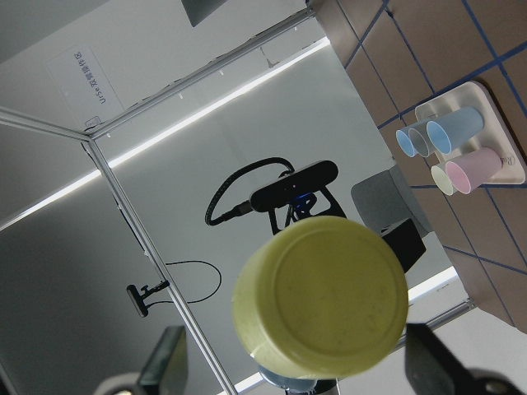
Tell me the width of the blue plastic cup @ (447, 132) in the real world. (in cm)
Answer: Maybe 6.3 centimetres.
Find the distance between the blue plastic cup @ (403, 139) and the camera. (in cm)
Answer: Depth: 93.5 centimetres.
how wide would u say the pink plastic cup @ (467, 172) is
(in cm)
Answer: My estimate is 6.4 centimetres.
